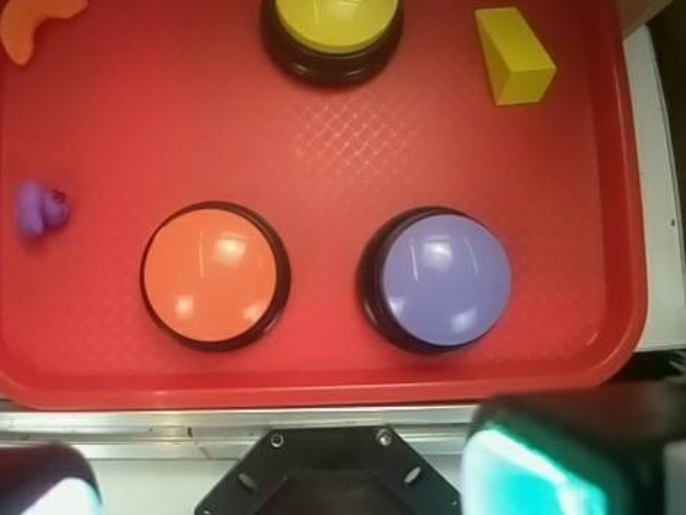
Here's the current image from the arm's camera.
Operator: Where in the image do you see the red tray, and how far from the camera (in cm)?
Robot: (164, 89), 31 centimetres
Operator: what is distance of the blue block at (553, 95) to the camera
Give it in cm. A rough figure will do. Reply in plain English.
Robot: I can't answer that: there isn't a blue block in the photo.
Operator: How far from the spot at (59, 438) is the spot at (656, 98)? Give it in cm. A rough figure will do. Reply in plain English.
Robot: The real-world distance between the spot at (656, 98) and the spot at (59, 438) is approximately 47 centimetres.
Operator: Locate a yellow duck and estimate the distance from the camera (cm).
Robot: This image doesn't seem to have a yellow duck in it.
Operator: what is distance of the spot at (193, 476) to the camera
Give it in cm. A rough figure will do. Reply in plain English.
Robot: The distance from the camera to the spot at (193, 476) is 28 centimetres.
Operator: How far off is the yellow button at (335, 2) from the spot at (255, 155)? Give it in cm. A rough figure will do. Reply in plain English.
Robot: distance from the spot at (255, 155) to the yellow button at (335, 2) is roughly 10 centimetres
